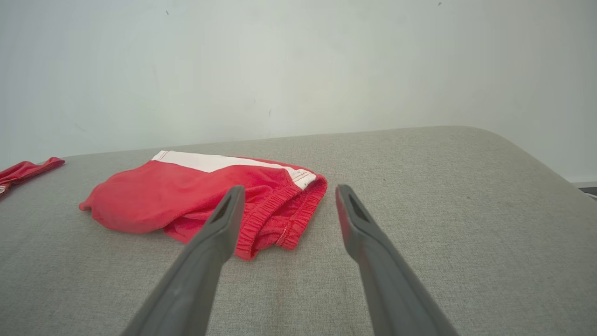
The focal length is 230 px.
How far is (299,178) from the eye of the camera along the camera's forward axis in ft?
0.79

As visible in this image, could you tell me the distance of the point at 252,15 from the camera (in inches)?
17.98

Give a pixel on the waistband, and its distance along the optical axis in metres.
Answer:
[280, 219], 0.208 metres

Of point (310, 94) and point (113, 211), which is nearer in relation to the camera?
point (113, 211)

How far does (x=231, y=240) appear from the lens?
8.6cm

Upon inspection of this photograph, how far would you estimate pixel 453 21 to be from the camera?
1.426ft

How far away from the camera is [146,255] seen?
22.6cm

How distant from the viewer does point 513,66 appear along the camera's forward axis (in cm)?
46.6

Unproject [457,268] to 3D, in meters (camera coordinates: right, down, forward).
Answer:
(0.134, 0.084, 0.188)

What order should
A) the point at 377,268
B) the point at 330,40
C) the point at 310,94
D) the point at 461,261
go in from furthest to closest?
the point at 310,94 → the point at 330,40 → the point at 461,261 → the point at 377,268

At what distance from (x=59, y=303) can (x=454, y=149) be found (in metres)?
0.50

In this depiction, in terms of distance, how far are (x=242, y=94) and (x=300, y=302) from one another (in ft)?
1.58

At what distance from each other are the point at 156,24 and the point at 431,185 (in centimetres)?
60.1

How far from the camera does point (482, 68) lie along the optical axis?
475 mm

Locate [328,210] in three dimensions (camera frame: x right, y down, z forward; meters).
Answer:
(0.034, 0.048, 0.251)

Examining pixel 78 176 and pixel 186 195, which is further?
pixel 78 176

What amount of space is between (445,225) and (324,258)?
125 mm

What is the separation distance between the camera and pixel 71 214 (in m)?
0.29
